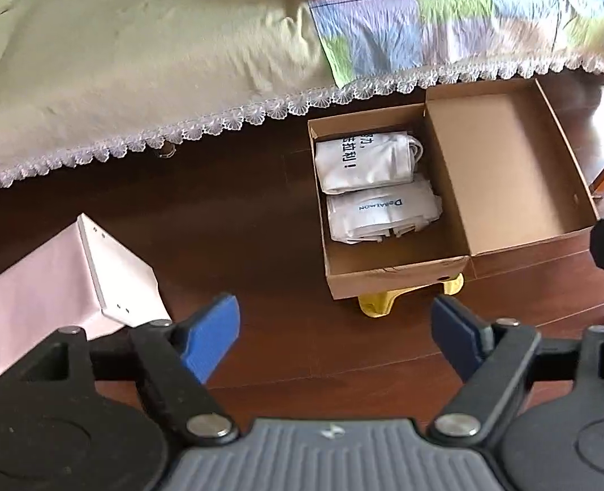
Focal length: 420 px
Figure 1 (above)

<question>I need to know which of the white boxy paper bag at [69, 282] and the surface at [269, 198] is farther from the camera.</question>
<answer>the surface at [269, 198]</answer>
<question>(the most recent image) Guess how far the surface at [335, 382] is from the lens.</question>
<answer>roughly 0.903 m</answer>
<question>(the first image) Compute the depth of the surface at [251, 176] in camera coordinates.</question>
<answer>roughly 1.128 m</answer>
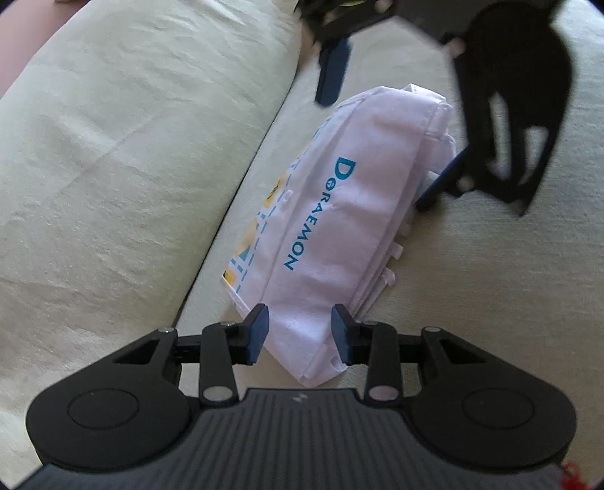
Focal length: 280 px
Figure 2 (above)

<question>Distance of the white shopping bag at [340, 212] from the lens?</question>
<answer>roughly 0.167 m</answer>
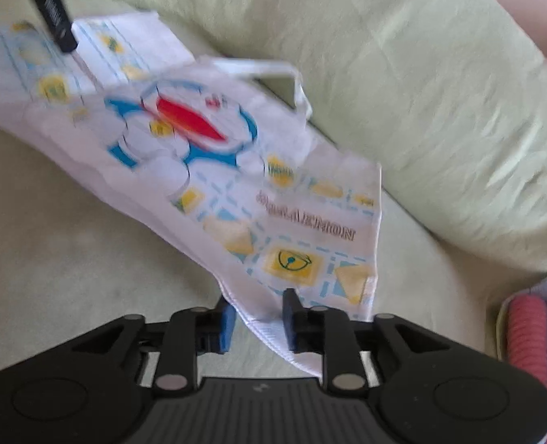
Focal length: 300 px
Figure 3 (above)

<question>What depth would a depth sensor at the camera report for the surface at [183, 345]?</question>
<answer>roughly 0.072 m</answer>
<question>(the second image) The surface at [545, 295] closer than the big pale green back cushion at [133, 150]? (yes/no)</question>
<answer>yes</answer>
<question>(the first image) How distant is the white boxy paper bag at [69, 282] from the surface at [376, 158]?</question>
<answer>roughly 0.633 m</answer>
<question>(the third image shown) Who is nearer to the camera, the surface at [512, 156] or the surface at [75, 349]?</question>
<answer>the surface at [75, 349]</answer>
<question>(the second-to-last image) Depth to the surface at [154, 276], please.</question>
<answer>roughly 0.341 m</answer>
